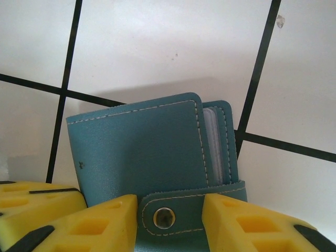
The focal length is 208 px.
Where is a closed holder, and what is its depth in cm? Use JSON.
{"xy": [142, 152], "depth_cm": 9.2}
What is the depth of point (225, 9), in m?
0.099
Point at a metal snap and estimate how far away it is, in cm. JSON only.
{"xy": [164, 217], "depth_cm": 9.1}
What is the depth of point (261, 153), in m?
0.102
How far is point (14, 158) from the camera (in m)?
0.127
